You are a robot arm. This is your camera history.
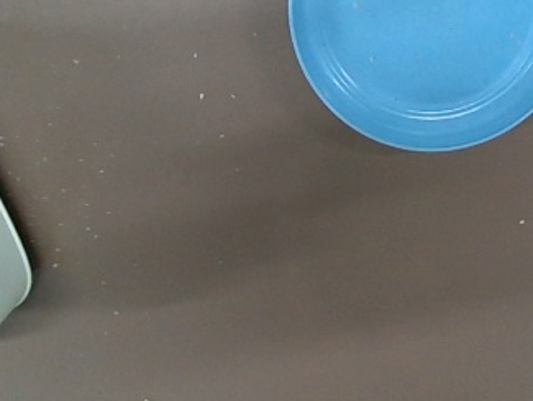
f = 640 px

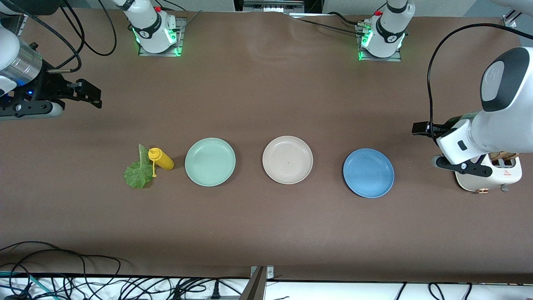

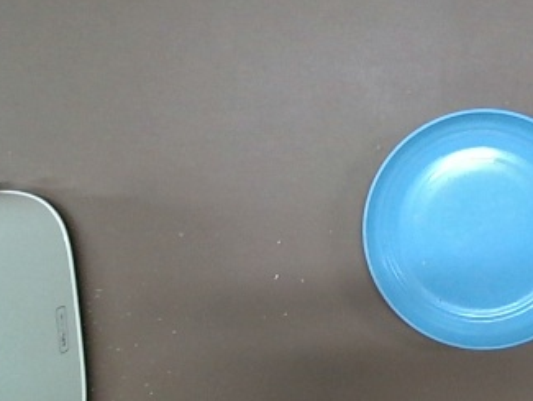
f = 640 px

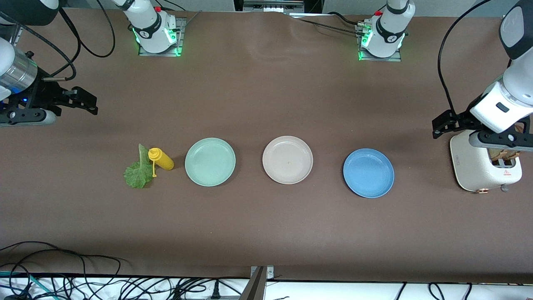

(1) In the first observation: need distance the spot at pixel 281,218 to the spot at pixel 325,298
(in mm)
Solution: ~85 millimetres
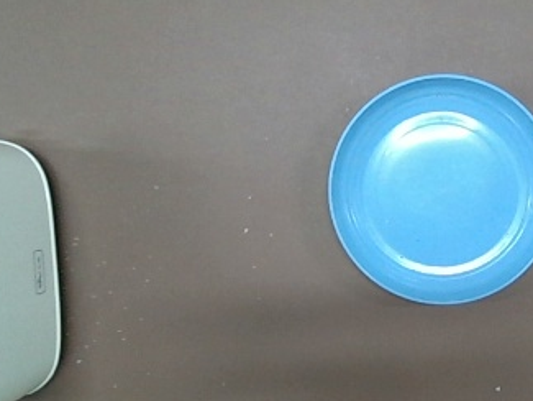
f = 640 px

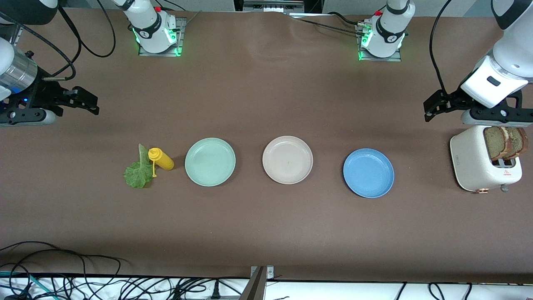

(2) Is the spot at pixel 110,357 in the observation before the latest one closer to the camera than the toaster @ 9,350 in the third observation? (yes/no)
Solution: No
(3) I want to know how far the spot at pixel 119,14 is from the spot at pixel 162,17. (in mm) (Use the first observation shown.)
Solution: ~31 millimetres
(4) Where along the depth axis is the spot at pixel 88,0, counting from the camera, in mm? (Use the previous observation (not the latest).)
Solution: ~604 millimetres
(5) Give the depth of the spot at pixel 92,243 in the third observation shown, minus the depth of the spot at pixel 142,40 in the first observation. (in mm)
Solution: 120 millimetres
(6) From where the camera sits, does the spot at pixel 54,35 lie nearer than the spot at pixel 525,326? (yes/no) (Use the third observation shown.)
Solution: No
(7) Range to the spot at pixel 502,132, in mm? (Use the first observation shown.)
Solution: ~434 millimetres
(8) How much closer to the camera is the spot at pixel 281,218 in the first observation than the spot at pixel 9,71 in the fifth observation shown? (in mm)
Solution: 103 millimetres
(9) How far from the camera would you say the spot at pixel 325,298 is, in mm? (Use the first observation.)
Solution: ~548 millimetres
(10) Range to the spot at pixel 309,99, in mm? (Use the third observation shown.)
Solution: ~546 millimetres
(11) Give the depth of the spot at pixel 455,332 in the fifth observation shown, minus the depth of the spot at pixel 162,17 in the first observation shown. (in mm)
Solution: 99 millimetres
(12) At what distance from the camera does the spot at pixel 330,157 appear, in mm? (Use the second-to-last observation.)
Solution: ~571 millimetres
